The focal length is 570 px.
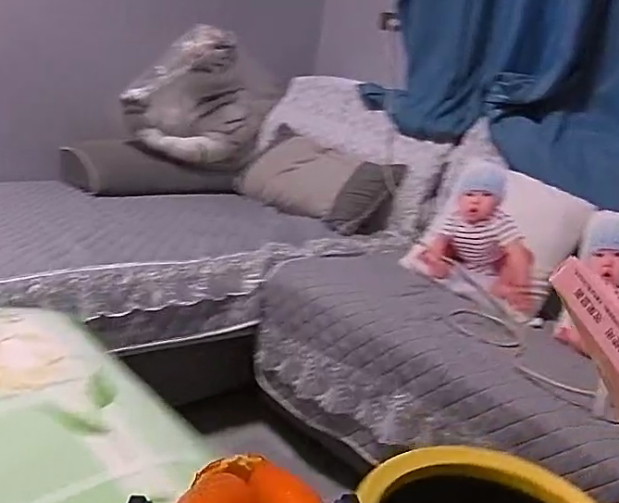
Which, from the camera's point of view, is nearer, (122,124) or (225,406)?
(225,406)

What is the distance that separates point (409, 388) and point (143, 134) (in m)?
1.309

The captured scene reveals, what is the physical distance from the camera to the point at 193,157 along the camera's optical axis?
1.951 metres

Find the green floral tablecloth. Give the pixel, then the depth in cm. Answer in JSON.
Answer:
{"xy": [25, 431], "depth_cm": 36.4}

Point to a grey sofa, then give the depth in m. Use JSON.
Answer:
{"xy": [478, 338], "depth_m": 1.103}

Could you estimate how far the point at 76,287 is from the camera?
3.378 ft

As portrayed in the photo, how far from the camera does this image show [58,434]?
14.41 inches

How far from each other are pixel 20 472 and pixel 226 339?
995mm

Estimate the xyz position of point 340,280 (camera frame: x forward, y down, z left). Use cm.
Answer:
(128.9, 6.4, -7.1)

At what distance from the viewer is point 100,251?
1191mm

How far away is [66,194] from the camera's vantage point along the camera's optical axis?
1.711m

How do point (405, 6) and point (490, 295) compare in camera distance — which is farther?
point (405, 6)

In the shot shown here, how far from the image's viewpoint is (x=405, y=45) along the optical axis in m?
2.011

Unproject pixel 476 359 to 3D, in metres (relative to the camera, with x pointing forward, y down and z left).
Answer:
(1.005, 0.189, -0.309)

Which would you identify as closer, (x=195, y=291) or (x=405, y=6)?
(x=195, y=291)

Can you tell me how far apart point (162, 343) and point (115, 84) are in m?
1.210

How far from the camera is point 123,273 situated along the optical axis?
111.4 cm

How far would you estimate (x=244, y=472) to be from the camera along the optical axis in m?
0.124

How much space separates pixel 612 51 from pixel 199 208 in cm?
142.5
